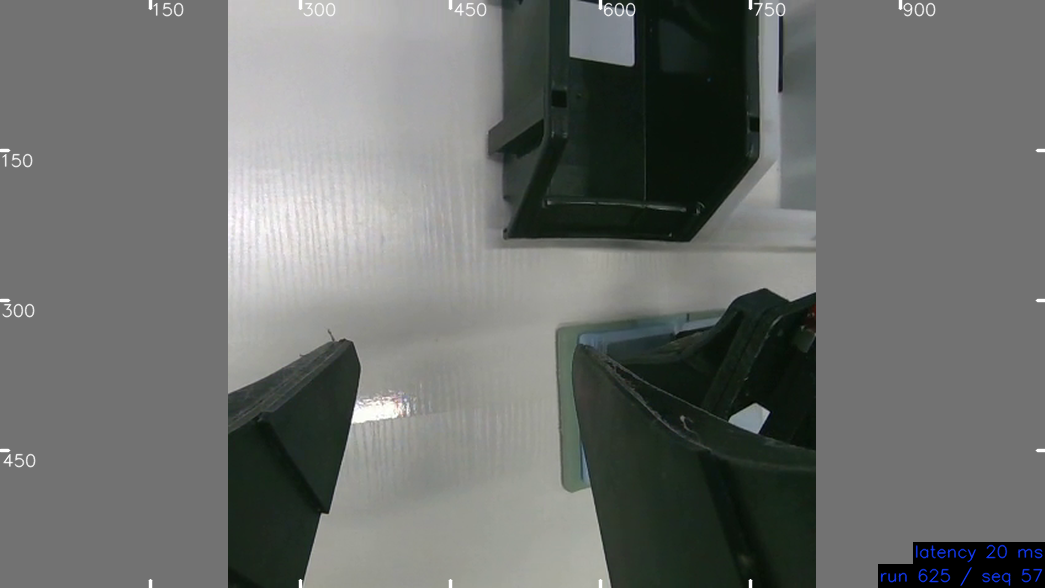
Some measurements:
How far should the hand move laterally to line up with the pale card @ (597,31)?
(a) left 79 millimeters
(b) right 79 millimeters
b
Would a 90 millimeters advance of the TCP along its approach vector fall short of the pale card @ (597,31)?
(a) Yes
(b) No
a
